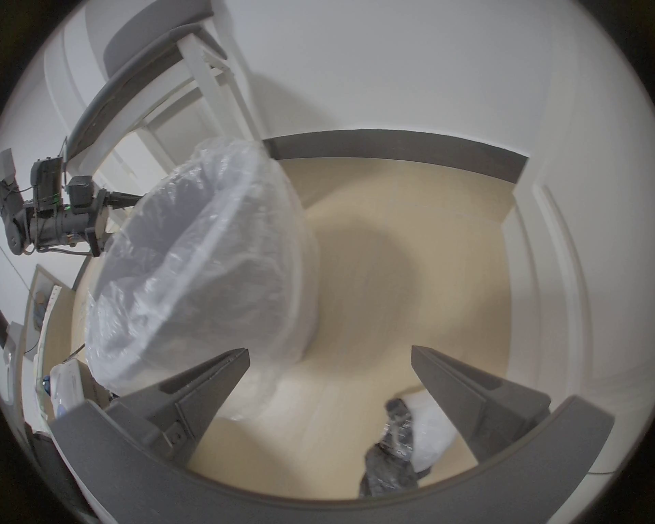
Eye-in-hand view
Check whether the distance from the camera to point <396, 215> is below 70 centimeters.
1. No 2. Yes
2. Yes
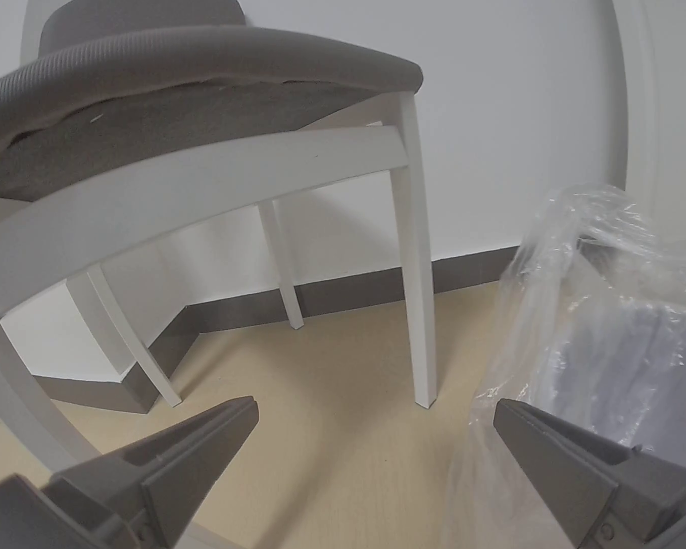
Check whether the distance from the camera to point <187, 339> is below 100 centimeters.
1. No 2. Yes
2. Yes
